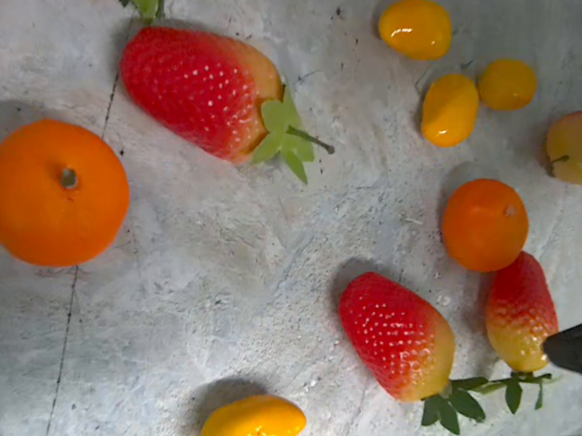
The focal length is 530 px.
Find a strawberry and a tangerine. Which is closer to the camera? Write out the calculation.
Strawberry: at (199, 79), depth: about 17.9 cm
Tangerine: at (53, 184), depth: about 15.2 cm
Compare the depths: 15.2 < 17.9
Closer to the camera: tangerine
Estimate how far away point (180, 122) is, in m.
0.185
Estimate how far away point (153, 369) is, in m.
0.191
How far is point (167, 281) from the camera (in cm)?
19.6
